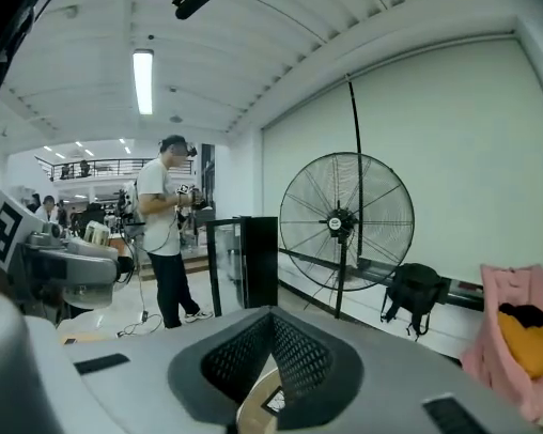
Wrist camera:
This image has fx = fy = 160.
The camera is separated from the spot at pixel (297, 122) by 226.8 cm.
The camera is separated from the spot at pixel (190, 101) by 233.5 cm.
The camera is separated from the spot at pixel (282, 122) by 255.7 cm.
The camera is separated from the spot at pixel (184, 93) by 209.9 cm.
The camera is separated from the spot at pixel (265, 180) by 305.1 cm.
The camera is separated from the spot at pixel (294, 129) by 233.9 cm.
